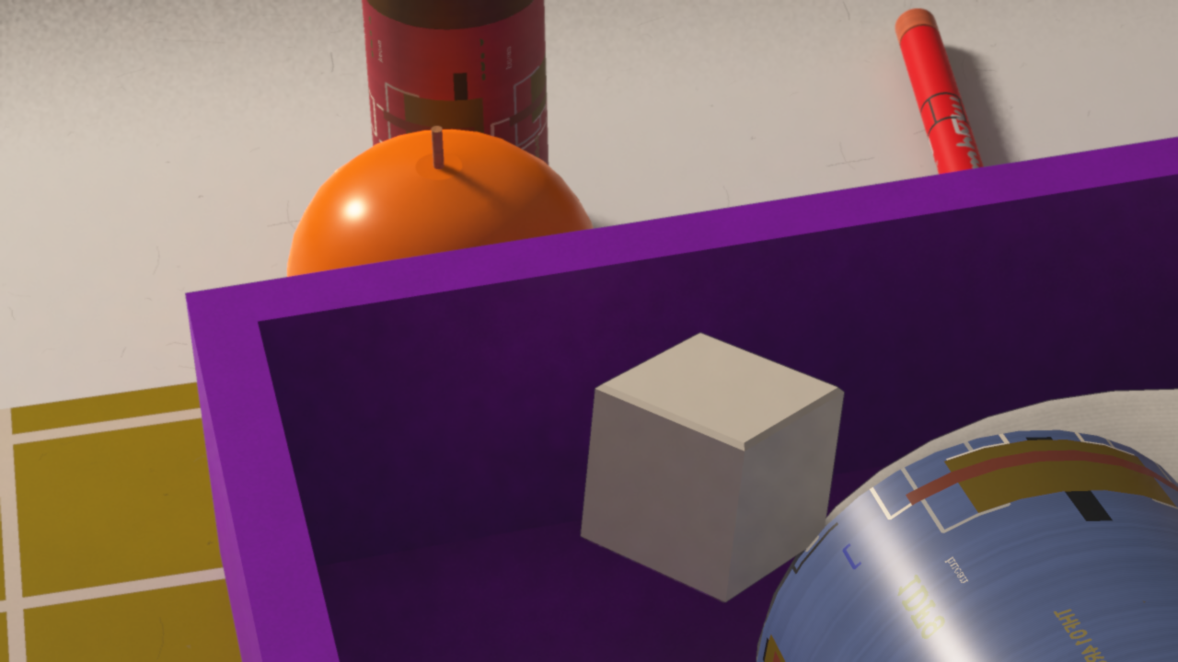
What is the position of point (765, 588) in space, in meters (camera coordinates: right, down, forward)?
(0.039, 0.057, 0.598)

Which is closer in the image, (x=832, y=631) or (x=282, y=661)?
(x=832, y=631)

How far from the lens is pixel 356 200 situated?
610 millimetres

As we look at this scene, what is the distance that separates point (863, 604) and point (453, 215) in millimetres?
200

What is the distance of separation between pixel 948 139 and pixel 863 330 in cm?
13.2

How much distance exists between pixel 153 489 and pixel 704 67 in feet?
0.726

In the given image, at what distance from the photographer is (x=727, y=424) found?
1.668 feet

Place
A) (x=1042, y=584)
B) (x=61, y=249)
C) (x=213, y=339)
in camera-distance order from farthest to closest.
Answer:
1. (x=61, y=249)
2. (x=213, y=339)
3. (x=1042, y=584)

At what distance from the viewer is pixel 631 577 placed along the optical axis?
601 millimetres

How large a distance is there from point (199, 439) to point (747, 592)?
14.0 cm

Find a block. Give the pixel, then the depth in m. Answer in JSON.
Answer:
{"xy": [710, 464], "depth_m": 0.507}

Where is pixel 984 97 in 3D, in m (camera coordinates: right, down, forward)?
(0.110, -0.065, 0.753)

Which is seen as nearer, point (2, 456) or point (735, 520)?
point (735, 520)

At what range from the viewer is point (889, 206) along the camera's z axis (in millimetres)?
587

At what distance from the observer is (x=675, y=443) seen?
0.511 m

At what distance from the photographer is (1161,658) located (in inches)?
15.51

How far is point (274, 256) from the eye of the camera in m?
0.700

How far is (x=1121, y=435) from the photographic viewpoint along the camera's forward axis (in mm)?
557
